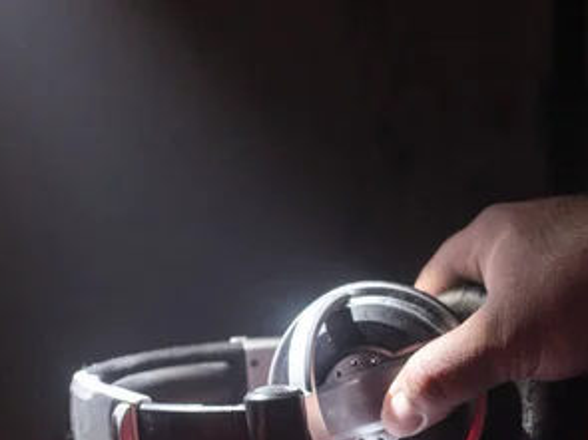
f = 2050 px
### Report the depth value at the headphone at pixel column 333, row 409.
85.4cm

